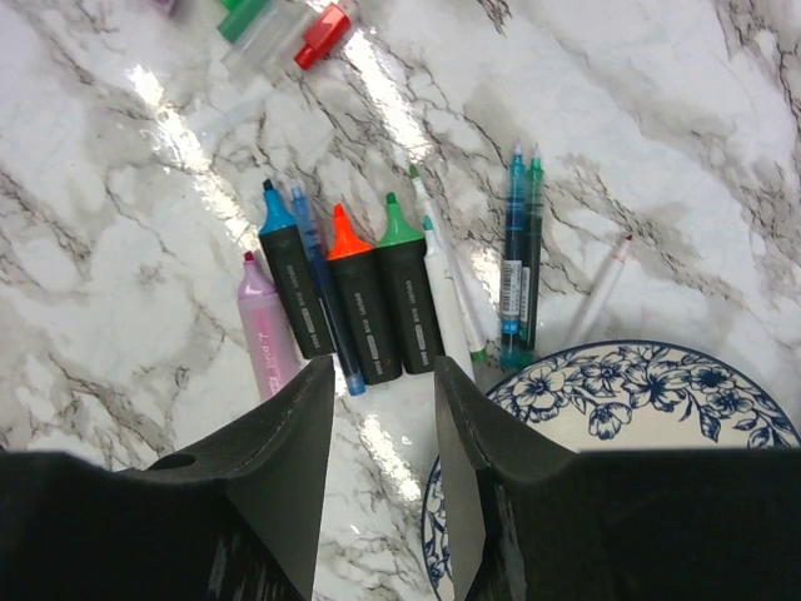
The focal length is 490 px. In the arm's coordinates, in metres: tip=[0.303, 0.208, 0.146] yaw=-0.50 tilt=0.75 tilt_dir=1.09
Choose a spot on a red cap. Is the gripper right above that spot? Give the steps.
Red cap: pixel (332, 24)
Spot straight below the gripper: (396, 312)
Offset right in the image ~ -0.030 m
Offset up in the image ~ 0.147 m
Image right, in the arm's axes = (cos(yaw), sin(yaw)) = (cos(-0.50), sin(-0.50)) = (0.878, -0.479)
Image up, in the arm's axes = (-sin(yaw), cos(yaw)) = (0.479, 0.878)
Move = offset right * image right + offset up * image up = -0.030 * (0.878, -0.479) + 0.147 * (0.479, 0.878) = (0.044, 0.143) m
New position = tip + move = (0.303, 0.208) + (0.044, 0.143) = (0.347, 0.351) m
Distance to move = sqrt(0.044**2 + 0.143**2) = 0.150 m
Lined up (within 0.02 m)? 0.150 >= 0.02, so no
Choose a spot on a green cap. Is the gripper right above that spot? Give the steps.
Green cap: pixel (402, 232)
Spot straight below the gripper: (396, 312)
Offset right in the image ~ 0.004 m
Offset up in the image ~ 0.043 m
Image right, in the arm's axes = (cos(yaw), sin(yaw)) = (cos(-0.50), sin(-0.50)) = (0.878, -0.479)
Image up, in the arm's axes = (-sin(yaw), cos(yaw)) = (0.479, 0.878)
Move = offset right * image right + offset up * image up = 0.004 * (0.878, -0.479) + 0.043 * (0.479, 0.878) = (0.024, 0.036) m
New position = tip + move = (0.303, 0.208) + (0.024, 0.036) = (0.327, 0.244) m
Distance to move = sqrt(0.024**2 + 0.036**2) = 0.043 m
Lined up (within 0.02 m)? 0.043 >= 0.02, so no
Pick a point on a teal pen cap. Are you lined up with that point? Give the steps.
Teal pen cap: pixel (279, 218)
Spot straight below the gripper: (396, 312)
Offset right in the image ~ -0.060 m
Offset up in the image ~ 0.051 m
Image right, in the arm's axes = (cos(yaw), sin(yaw)) = (cos(-0.50), sin(-0.50)) = (0.878, -0.479)
Image up, in the arm's axes = (-sin(yaw), cos(yaw)) = (0.479, 0.878)
Move = offset right * image right + offset up * image up = -0.060 * (0.878, -0.479) + 0.051 * (0.479, 0.878) = (-0.028, 0.074) m
New position = tip + move = (0.303, 0.208) + (-0.028, 0.074) = (0.275, 0.282) m
Distance to move = sqrt((-0.028)**2 + 0.074**2) = 0.079 m
Lined up (within 0.02 m)? 0.079 >= 0.02, so no
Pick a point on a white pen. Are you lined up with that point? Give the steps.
White pen: pixel (607, 278)
Spot straight below the gripper: (396, 312)
Offset right in the image ~ 0.118 m
Offset up in the image ~ 0.016 m
Image right, in the arm's axes = (cos(yaw), sin(yaw)) = (cos(-0.50), sin(-0.50)) = (0.878, -0.479)
Image up, in the arm's axes = (-sin(yaw), cos(yaw)) = (0.479, 0.878)
Move = offset right * image right + offset up * image up = 0.118 * (0.878, -0.479) + 0.016 * (0.479, 0.878) = (0.111, -0.042) m
New position = tip + move = (0.303, 0.208) + (0.111, -0.042) = (0.414, 0.166) m
Distance to move = sqrt(0.111**2 + (-0.042)**2) = 0.119 m
Lined up (within 0.02 m)? 0.119 >= 0.02, so no
